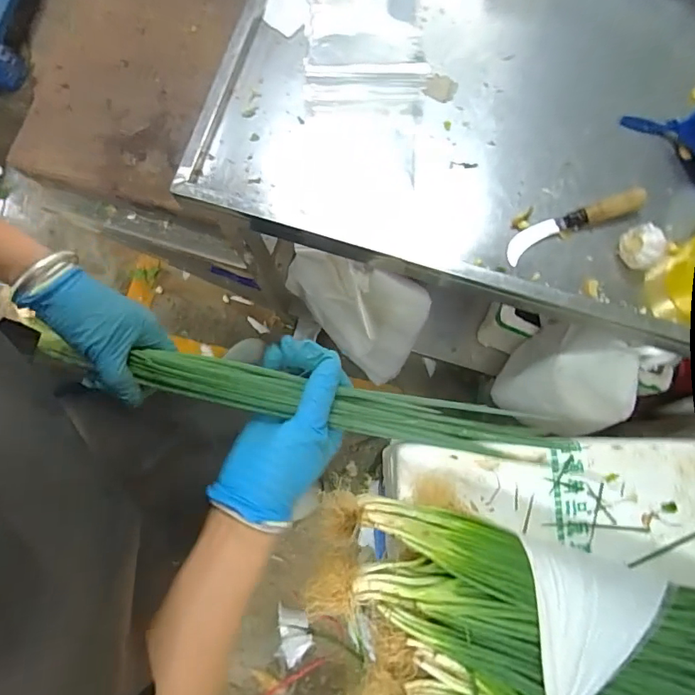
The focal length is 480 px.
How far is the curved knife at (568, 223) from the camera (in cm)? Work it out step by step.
Opposite edges: (505, 254), (645, 191)
Actual size across the line of sight: about 19.0 cm
Size in pixels = sqrt((645 - 505)^2 + (254 - 191)^2) = 154 px
Distance = focal length * actual size / size in pixels = 480 * 19.0 / 154 = 59.2 cm
